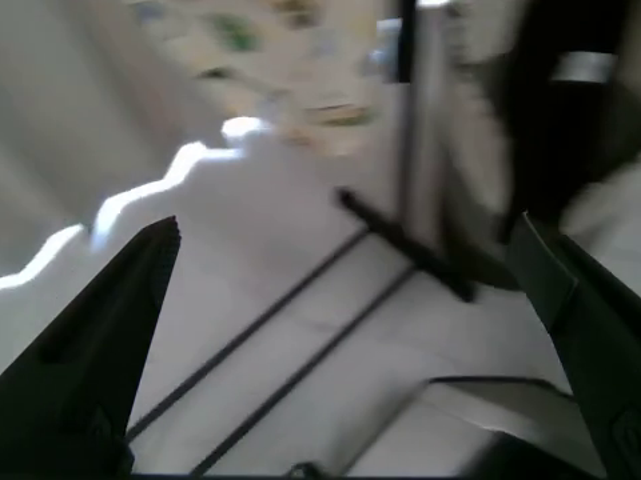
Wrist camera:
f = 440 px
From where this photo was taken, how far away is the surface at <271, 432>? Answer in a sentence.
It's roughly 77.8 centimetres from the lens.
How far away from the viewer does the surface at <610, 232> sit? Answer in a sentence.
The depth is 95.4 centimetres.
The surface at <237, 211> or the surface at <180, 335>: which one is farther away from the camera? Answer in a sentence.
The surface at <237, 211> is further.
